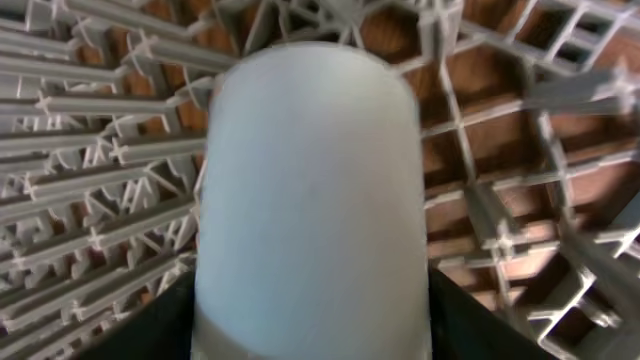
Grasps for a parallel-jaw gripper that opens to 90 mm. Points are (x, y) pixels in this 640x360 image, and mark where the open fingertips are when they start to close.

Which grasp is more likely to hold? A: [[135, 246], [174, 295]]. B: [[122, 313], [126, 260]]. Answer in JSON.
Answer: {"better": "B", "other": "misses"}

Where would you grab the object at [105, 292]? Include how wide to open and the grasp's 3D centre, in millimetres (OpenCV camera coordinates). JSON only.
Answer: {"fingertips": [[102, 278], [142, 295]], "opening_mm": 33, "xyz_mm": [-129, 72, 213]}

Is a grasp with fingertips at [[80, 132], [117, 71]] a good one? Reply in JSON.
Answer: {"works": true}

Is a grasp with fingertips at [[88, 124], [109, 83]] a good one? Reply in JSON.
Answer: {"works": true}

